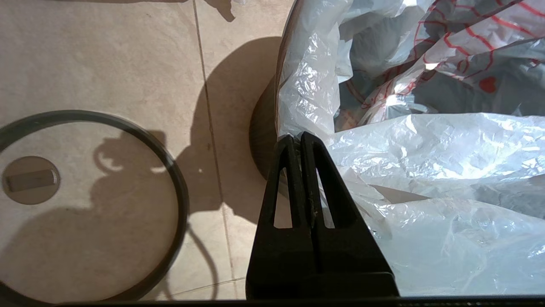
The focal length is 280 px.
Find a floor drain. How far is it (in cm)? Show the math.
Location: (31, 178)
Endpoints: (31, 156), (31, 204)
Apparent size = 204 − 156 = 48 px
Actual size ≈ 5.9 cm
Distance from the camera = focal length × actual size ÷ apparent size = 280 × 5.9 ÷ 48 = 34.4 cm
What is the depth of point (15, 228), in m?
0.33
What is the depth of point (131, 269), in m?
0.37
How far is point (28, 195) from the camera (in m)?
0.33
